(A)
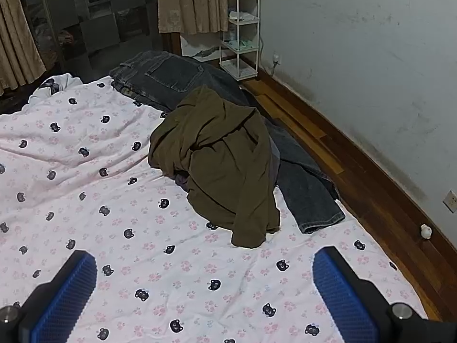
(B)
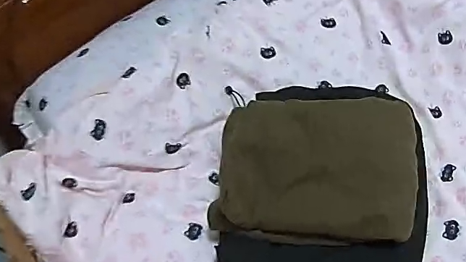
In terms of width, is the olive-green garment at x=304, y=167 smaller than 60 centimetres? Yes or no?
Yes.
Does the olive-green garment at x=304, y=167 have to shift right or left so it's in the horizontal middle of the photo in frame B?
left
